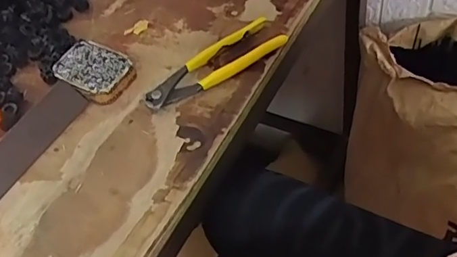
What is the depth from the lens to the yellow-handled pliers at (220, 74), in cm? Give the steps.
Edges: (156, 108), (279, 35)
Real span across the line of sight ≈ 15.3 cm
Span in pixels = √((279 − 156)² + (108 − 35)²) = 143 px
Focal length ≈ 470 px
Distance from the camera = focal length × real span / span in pixels = 470 × 15.3 / 143 = 50.3 cm
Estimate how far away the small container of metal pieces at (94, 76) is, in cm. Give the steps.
Edges: (67, 50), (124, 89)
Real span across the line of sight ≈ 7.7 cm
Span in pixels = √((124 − 67)² + (89 − 50)²) = 69 px
Distance from the camera = focal length × real span / span in pixels = 470 × 7.7 / 69 = 52.4 cm
